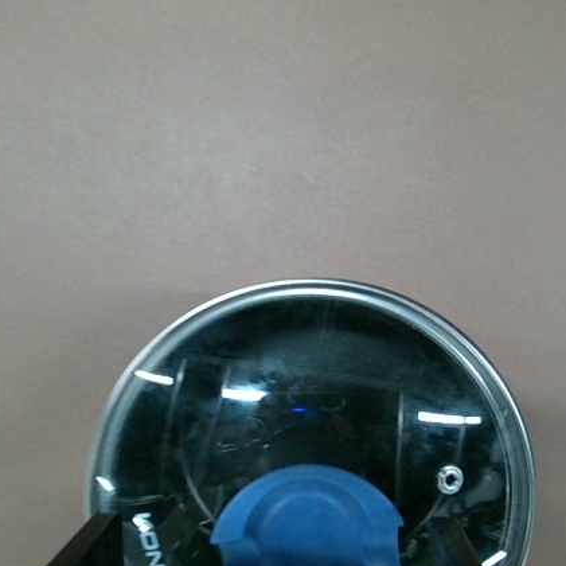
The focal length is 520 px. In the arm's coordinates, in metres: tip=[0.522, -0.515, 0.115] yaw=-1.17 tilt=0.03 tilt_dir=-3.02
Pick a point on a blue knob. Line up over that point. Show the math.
Blue knob: at (307, 557)
Going straight down, the gripper lands at: (278, 525)
Offset right in the picture: about 0.010 m
Offset up in the picture: about -0.002 m
Picture right, in the arm's axes = (cos(yaw), sin(yaw)) = (cos(-1.17), sin(-1.17)) = (0.390, -0.921)
Picture up, in the arm's axes = (-sin(yaw), cos(yaw)) = (0.921, 0.390)
Move = offset right * picture right + offset up * picture up = 0.010 * (0.390, -0.921) + (-0.002) * (0.921, 0.390) = (0.002, -0.010) m
Goal = tip + move = (0.522, -0.515) + (0.002, -0.010) = (0.524, -0.525) m
Distance to move = sqrt(0.002^2 + (-0.010)^2) = 0.010 m
Lined up before moving (within 0.02 m)? 0.010 < 0.02, so yes
